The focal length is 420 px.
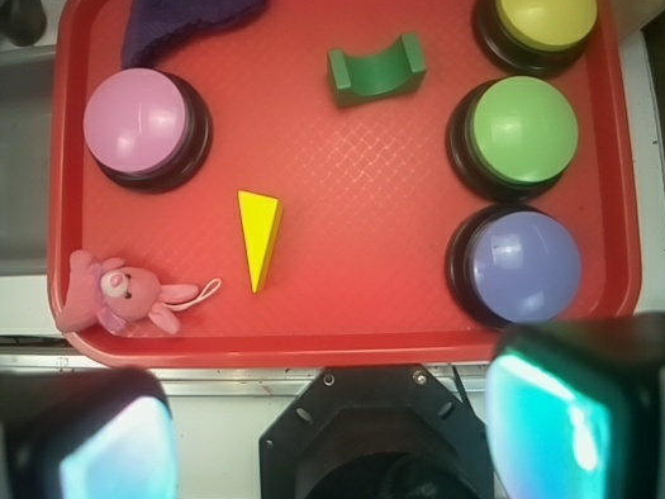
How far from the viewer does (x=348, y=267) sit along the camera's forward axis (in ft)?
0.965

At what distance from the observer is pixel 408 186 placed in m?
0.297

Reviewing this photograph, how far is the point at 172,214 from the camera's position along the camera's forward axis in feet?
0.961

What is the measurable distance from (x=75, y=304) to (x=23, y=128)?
0.499 ft

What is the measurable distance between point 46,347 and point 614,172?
0.437 meters

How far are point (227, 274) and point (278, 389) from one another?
0.288ft

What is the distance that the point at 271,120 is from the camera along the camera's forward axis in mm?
298

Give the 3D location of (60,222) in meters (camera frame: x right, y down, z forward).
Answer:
(-0.187, -0.019, 0.279)

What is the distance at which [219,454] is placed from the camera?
291 millimetres

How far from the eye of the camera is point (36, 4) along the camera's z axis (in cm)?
29.4

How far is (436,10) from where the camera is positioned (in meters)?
0.304

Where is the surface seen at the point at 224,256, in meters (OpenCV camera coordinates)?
(-0.075, 0.005, 0.292)

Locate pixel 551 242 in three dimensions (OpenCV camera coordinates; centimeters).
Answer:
(14.1, -0.4, 26.5)

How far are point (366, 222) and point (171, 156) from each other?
0.453 feet

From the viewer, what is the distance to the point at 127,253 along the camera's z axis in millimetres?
290

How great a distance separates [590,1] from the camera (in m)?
0.273

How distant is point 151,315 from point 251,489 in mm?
141
